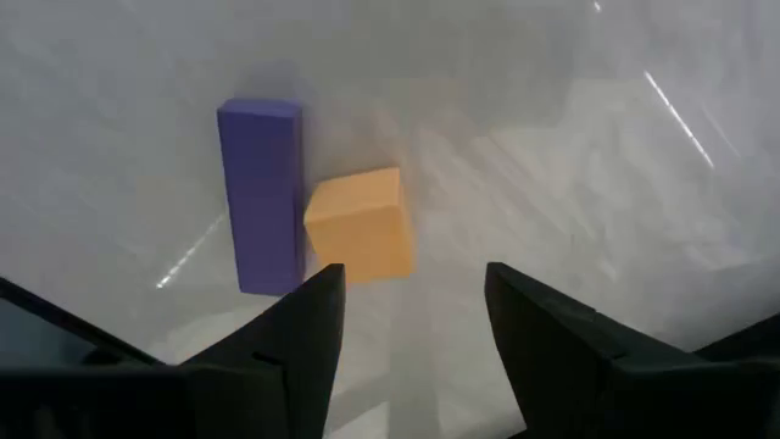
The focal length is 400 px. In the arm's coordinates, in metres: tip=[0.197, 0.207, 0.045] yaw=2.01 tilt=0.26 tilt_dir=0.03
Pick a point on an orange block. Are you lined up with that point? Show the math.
Orange block: at (360, 226)
Going straight down, the gripper lands at: (429, 197)
Offset right in the image ≈ -0.020 m
Offset up in the image ≈ 0.006 m, ignoring height (the point only appears below the landing spot because of the viewpoint)
Image right, in the arm's axes = (cos(yaw), sin(yaw)) = (cos(2.01), sin(2.01)) = (-0.425, 0.905)
Image up, in the arm's axes = (-sin(yaw), cos(yaw)) = (-0.905, -0.425)
Move = offset right × image right + offset up × image up = -0.020 × (-0.425, 0.905) + 0.006 × (-0.905, -0.425) = (0.003, -0.021) m
New position = tip + move = (0.197, 0.207) + (0.003, -0.021) = (0.200, 0.186) m
Distance to move = √(0.003² + (-0.021)²) = 0.021 m
Lined up (within 0.02 m)? 0.021 ≥ 0.02, so no
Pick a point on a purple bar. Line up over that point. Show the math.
Purple bar: at (260, 194)
Going straight down, the gripper lands at: (429, 197)
Offset right in the image ≈ -0.056 m
Offset up in the image ≈ 0.008 m
Image right, in the arm's axes = (cos(yaw), sin(yaw)) = (cos(2.01), sin(2.01)) = (-0.425, 0.905)
Image up, in the arm's axes = (-sin(yaw), cos(yaw)) = (-0.905, -0.425)
Move = offset right × image right + offset up × image up = -0.056 × (-0.425, 0.905) + 0.008 × (-0.905, -0.425) = (0.017, -0.054) m
New position = tip + move = (0.197, 0.207) + (0.017, -0.054) = (0.214, 0.153) m
Distance to move = √(0.017² + (-0.054)²) = 0.057 m
Lined up before the move (within 0.02 m)? 0.057 ≥ 0.02, so no
